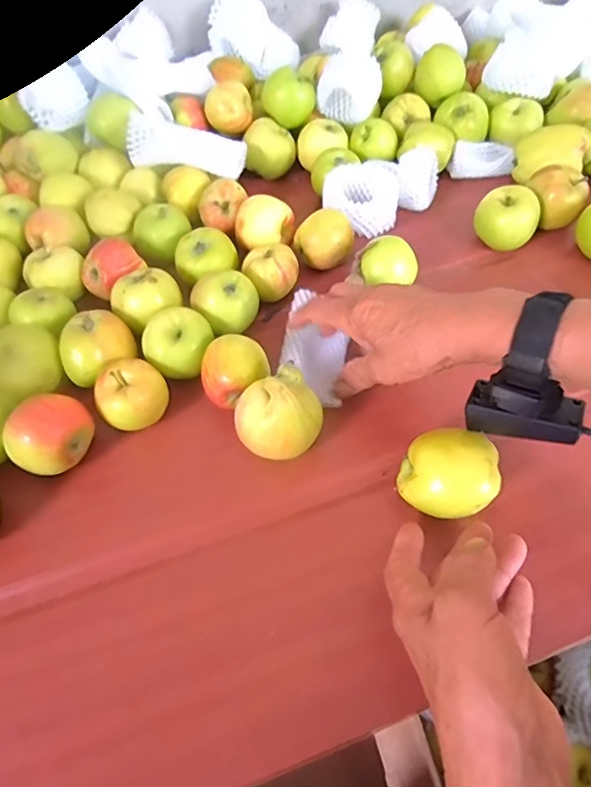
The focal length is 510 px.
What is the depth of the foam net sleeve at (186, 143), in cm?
56.8
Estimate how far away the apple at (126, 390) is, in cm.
42.2
